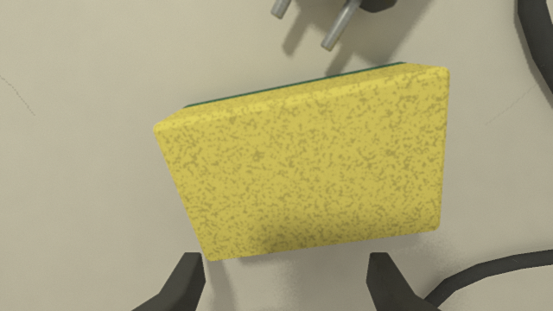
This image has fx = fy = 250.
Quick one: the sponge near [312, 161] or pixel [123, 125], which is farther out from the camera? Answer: Pixel [123, 125].
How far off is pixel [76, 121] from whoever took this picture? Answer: 0.107 m.
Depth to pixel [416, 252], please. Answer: 0.132 m.
